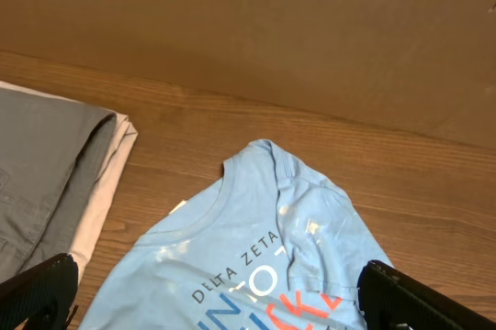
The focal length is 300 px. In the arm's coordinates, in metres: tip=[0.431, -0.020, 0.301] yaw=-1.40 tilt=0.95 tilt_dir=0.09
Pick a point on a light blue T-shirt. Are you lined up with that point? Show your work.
Light blue T-shirt: pixel (249, 262)
Going straight down, the gripper lands at: (187, 309)
Error right in the picture ≈ 0.079 m
Error up in the picture ≈ 0.058 m
Picture right, in the arm's axes = (cos(yaw), sin(yaw)) = (cos(-1.40), sin(-1.40)) = (0.170, -0.985)
Picture up, in the arm's axes = (-sin(yaw), cos(yaw)) = (0.985, 0.170)
Move = error right * picture right + error up * picture up = 0.079 * (0.170, -0.985) + 0.058 * (0.985, 0.170) = (0.071, -0.068) m
Goal = tip + move = (0.431, -0.020) + (0.071, -0.068) = (0.502, -0.088) m
Distance to move = sqrt(0.071^2 + (-0.068)^2) = 0.098 m
Lined up (within 0.02 m)? 0.098 >= 0.02, so no
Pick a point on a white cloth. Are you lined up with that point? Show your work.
White cloth: pixel (89, 227)
Going straight down, the gripper lands at: (187, 309)
Error right in the picture ≈ -0.132 m
Error up in the picture ≈ 0.093 m
Picture right, in the arm's axes = (cos(yaw), sin(yaw)) = (cos(-1.40), sin(-1.40)) = (0.170, -0.985)
Picture up, in the arm's axes = (-sin(yaw), cos(yaw)) = (0.985, 0.170)
Move = error right * picture right + error up * picture up = -0.132 * (0.170, -0.985) + 0.093 * (0.985, 0.170) = (0.069, 0.146) m
Goal = tip + move = (0.431, -0.020) + (0.069, 0.146) = (0.500, 0.126) m
Distance to move = sqrt(0.069^2 + 0.146^2) = 0.161 m
Lined up (within 0.02 m)? 0.161 >= 0.02, so no
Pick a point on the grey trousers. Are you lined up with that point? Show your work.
Grey trousers: pixel (16, 143)
Going straight down, the gripper lands at: (187, 309)
Error right in the picture ≈ -0.221 m
Error up in the picture ≈ 0.175 m
Picture right, in the arm's axes = (cos(yaw), sin(yaw)) = (cos(-1.40), sin(-1.40)) = (0.170, -0.985)
Picture up, in the arm's axes = (-sin(yaw), cos(yaw)) = (0.985, 0.170)
Move = error right * picture right + error up * picture up = -0.221 * (0.170, -0.985) + 0.175 * (0.985, 0.170) = (0.135, 0.247) m
Goal = tip + move = (0.431, -0.020) + (0.135, 0.247) = (0.566, 0.227) m
Distance to move = sqrt(0.135^2 + 0.247^2) = 0.281 m
Lined up (within 0.02 m)? 0.281 >= 0.02, so no
